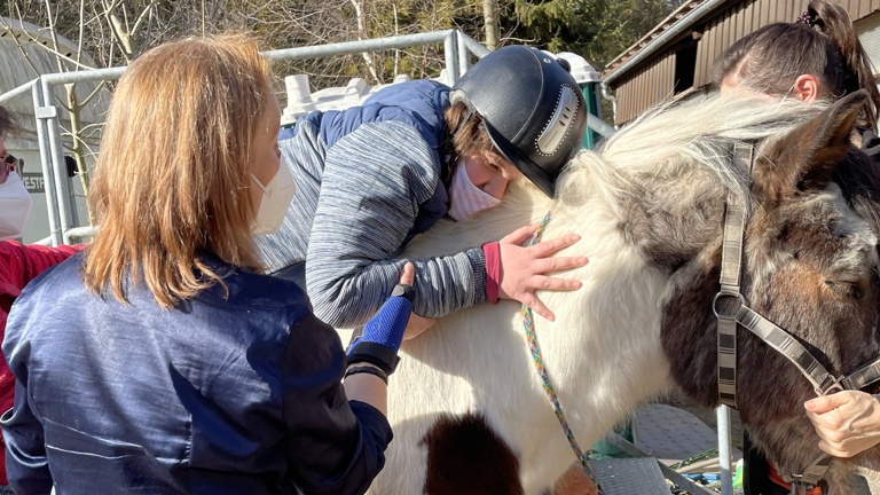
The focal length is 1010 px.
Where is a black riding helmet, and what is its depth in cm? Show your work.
Pixel: (527, 109)
Edges: (488, 54), (564, 165)
Size in the image = √((564 − 488)² + (165 − 54)²) = 135 px
True size ≈ 26.0 cm
Depth = focal length × true size ÷ size in the image = 1010 × 26.0 ÷ 135 = 194.5 cm
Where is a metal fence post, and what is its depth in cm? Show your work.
Pixel: (56, 157)
Edges: (45, 78), (68, 243)
Size in the image = √((68 − 45)² + (243 − 78)²) = 167 px
True size ≈ 56.9 cm
Depth = focal length × true size ÷ size in the image = 1010 × 56.9 ÷ 167 = 344.1 cm
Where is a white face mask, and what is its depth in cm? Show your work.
Pixel: (274, 201)
Edges: (259, 234), (287, 165)
Size in the image = √((287 − 259)² + (234 − 165)²) = 74 px
True size ≈ 12.3 cm
Depth = focal length × true size ÷ size in the image = 1010 × 12.3 ÷ 74 = 167.9 cm
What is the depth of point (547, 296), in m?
1.863
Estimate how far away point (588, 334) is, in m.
1.827
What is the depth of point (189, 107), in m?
1.474
